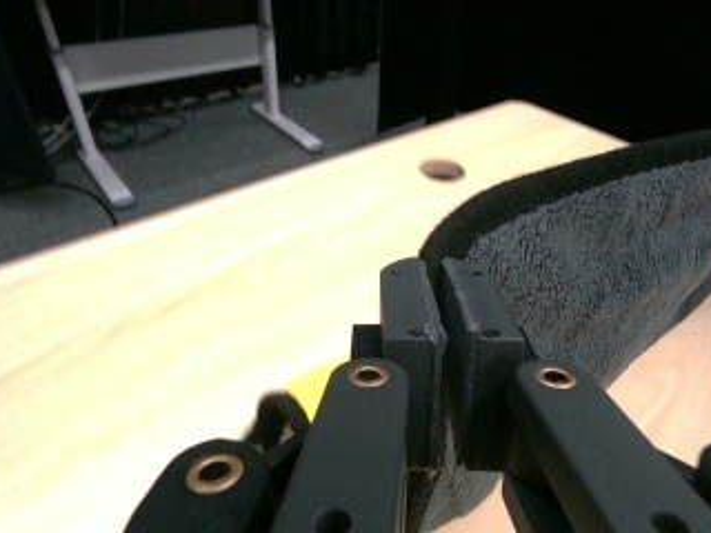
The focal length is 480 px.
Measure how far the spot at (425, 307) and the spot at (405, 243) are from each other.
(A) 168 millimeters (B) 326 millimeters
B
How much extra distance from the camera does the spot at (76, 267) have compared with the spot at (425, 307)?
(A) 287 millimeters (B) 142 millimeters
A
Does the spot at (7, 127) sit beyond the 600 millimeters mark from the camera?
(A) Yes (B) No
A
